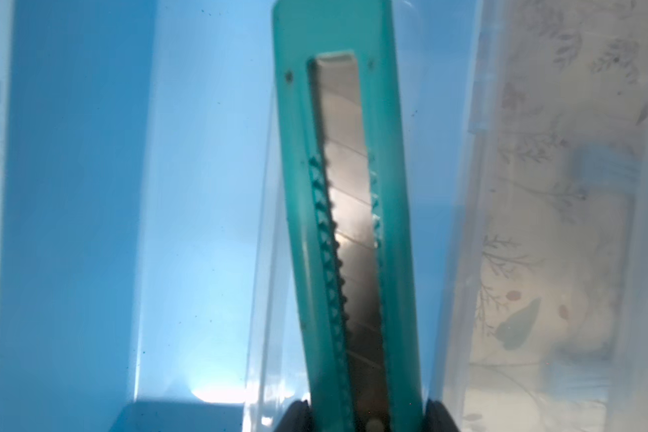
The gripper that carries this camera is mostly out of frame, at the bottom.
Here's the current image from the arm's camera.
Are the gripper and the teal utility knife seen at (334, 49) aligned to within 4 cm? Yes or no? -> no
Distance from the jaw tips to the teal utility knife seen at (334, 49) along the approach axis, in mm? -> 15 mm
